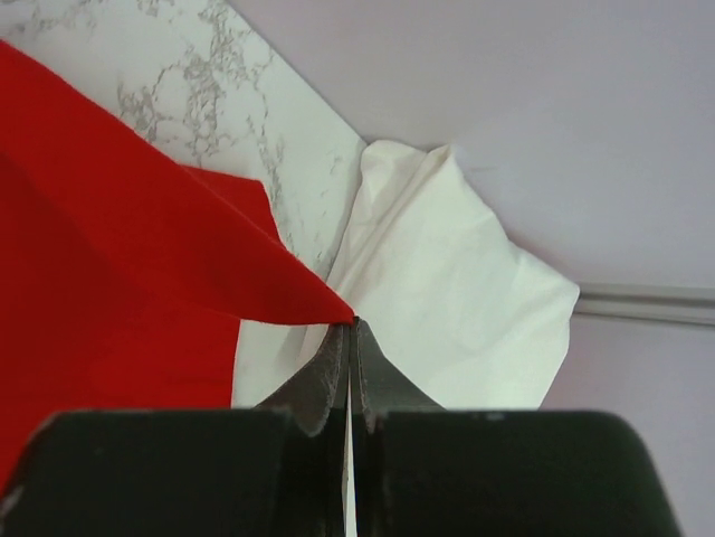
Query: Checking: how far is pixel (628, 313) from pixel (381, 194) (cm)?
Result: 28.8cm
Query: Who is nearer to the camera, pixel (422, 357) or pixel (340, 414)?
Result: pixel (340, 414)
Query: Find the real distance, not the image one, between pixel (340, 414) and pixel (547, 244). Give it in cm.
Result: 40.2cm
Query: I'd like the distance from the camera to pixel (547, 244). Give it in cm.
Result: 42.4cm
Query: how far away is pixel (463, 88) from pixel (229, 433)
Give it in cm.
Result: 30.2cm
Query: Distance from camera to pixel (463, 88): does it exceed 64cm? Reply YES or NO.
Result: NO
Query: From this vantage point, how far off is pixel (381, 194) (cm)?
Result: 35.6cm
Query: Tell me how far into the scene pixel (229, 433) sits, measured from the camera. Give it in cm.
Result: 3.3cm
